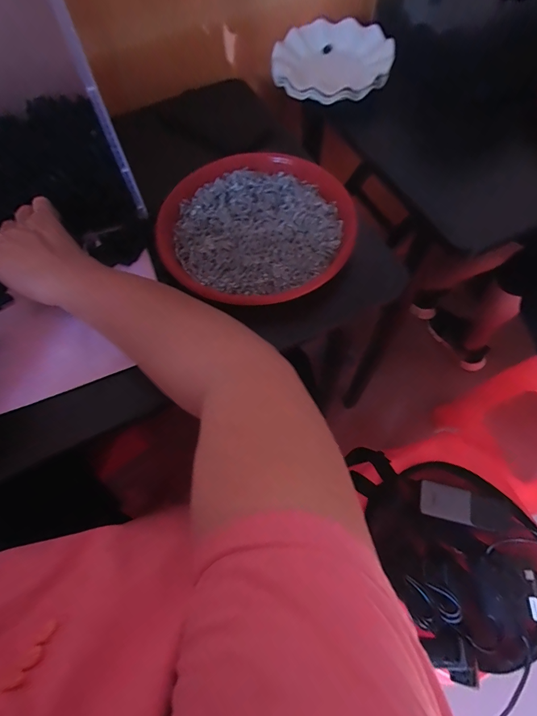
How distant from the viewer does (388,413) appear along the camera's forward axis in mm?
1237

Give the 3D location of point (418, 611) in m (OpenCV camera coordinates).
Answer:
(0.211, 0.358, 0.484)

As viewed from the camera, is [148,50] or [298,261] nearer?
[298,261]

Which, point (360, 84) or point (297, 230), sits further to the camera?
point (360, 84)

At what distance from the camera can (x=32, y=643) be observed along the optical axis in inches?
7.34

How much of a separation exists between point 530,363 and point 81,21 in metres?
0.941

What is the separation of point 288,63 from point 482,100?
31.7 centimetres

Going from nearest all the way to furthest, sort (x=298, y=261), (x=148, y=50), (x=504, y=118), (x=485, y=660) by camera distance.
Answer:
1. (x=298, y=261)
2. (x=485, y=660)
3. (x=504, y=118)
4. (x=148, y=50)

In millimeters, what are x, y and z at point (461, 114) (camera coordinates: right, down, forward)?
(316, -396, 600)

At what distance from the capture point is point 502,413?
801 mm

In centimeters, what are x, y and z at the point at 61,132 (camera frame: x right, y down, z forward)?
(-27.6, -29.8, 49.0)

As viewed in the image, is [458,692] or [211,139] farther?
[211,139]

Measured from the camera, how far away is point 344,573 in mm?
134

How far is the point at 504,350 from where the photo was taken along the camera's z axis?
1.041m

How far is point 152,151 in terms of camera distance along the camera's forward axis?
0.625 metres

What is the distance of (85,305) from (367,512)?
0.493 metres

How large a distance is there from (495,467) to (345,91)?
0.816 metres

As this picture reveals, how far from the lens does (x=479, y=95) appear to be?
592 mm

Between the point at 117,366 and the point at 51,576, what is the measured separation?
202 mm

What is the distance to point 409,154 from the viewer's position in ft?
2.003

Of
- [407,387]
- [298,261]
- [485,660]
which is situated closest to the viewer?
[298,261]

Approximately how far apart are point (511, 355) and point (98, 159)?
3.619 feet

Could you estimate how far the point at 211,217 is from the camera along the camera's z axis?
1.508ft
